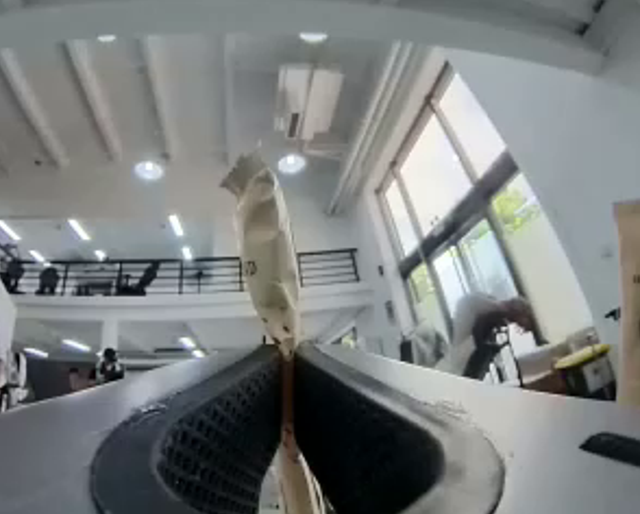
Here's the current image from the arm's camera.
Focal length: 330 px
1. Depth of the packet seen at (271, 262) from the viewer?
10.6 cm
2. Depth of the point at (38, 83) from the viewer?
370.5 cm
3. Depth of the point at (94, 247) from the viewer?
558.6 cm
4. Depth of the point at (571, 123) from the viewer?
227.0 cm
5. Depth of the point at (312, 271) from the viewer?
649.2 cm
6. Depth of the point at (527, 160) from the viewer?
279.4 cm
